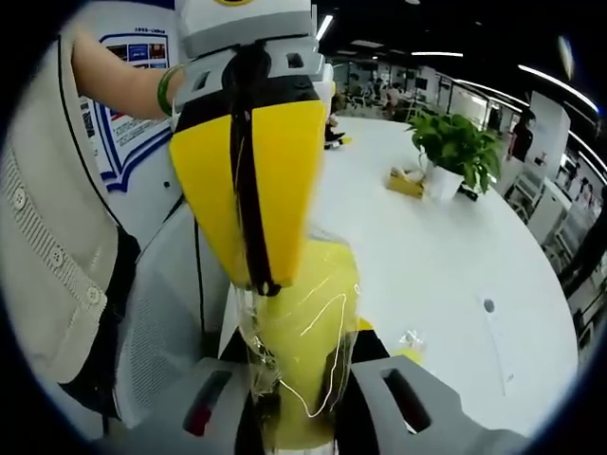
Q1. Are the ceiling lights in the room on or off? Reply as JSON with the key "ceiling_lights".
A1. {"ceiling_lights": "on"}

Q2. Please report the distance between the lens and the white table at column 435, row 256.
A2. 42.7 centimetres

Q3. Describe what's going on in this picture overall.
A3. A gripper with dark and grey fingers is at a white table in an open office, with a yellow item in clear plastic between its fingers and a yellow and black device just above. A person in a light buttoned top stands on the left. Farther along the table is a leafy green plant, and other people and desks can be seen in the background.

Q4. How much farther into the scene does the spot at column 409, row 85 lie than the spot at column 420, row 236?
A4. 350.6 centimetres

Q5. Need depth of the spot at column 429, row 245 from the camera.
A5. 45.7 centimetres

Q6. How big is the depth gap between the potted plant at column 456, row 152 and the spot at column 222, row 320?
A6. 9.4 centimetres

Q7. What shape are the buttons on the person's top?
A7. Round

